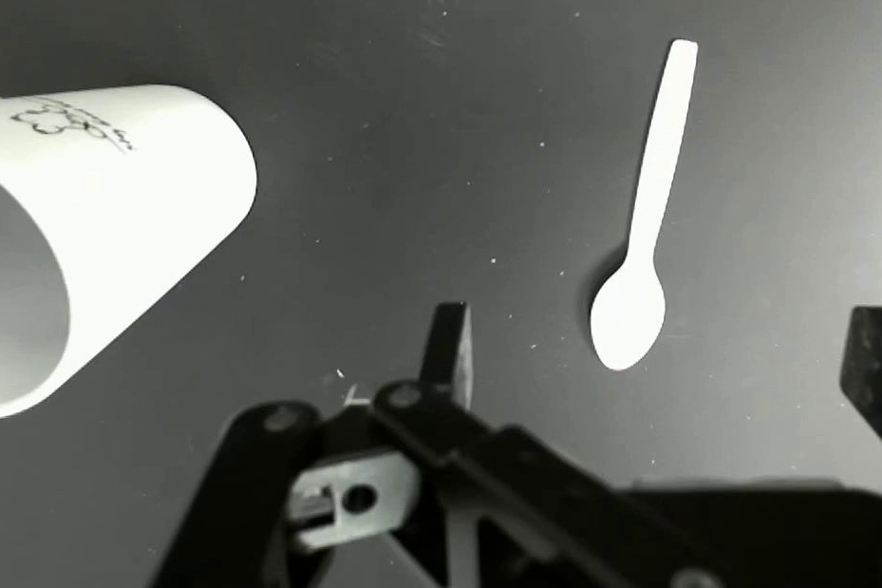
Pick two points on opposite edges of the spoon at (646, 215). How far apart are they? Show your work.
Real size ≈ 14.6 cm
Opposite edges: (616, 369), (682, 40)
Size in the image = √((682 - 616)² + (369 - 40)²) = 336 px
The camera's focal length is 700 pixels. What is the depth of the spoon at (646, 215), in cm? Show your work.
Depth = focal length × real size / size in the image = 700 × 14.6 / 336 = 30.4 cm
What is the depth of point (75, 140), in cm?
19.9
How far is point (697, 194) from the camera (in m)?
0.291
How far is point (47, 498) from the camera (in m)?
0.371
